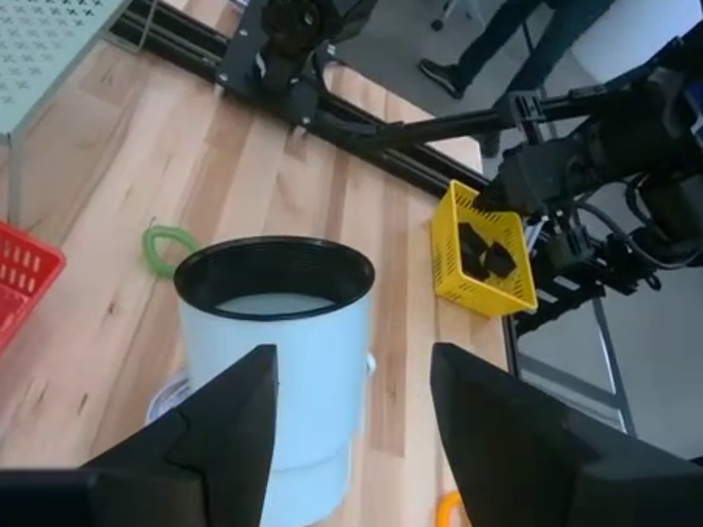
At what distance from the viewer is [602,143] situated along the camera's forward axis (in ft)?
1.523

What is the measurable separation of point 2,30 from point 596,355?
7.896 ft

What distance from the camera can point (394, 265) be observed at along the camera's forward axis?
1.933 feet

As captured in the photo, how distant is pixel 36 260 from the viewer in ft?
1.096

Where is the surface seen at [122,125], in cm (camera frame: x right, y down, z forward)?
(-22.9, -13.8, 48.7)

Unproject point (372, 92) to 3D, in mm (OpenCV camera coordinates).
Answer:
(30, -256, 762)

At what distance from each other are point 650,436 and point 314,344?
2363mm

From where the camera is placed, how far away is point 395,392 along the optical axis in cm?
49.1

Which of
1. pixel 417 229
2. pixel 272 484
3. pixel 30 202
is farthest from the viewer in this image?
pixel 417 229

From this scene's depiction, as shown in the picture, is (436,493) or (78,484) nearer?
(78,484)

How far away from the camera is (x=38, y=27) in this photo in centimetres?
31.6

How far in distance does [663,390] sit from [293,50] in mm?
2491

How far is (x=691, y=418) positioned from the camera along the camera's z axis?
2.372 metres

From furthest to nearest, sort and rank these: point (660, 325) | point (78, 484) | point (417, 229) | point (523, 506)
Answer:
point (660, 325)
point (417, 229)
point (523, 506)
point (78, 484)

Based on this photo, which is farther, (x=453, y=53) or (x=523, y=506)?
(x=453, y=53)

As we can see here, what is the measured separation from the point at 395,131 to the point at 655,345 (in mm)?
2475

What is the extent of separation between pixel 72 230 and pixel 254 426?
15.56 inches

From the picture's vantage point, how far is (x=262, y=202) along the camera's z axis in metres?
0.531

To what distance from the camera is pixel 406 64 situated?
272.8 centimetres

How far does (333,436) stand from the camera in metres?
0.275

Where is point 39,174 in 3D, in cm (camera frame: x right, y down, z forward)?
(-26.7, -7.6, 41.1)

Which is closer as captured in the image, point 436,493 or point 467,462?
point 467,462

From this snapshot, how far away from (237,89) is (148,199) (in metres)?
0.192
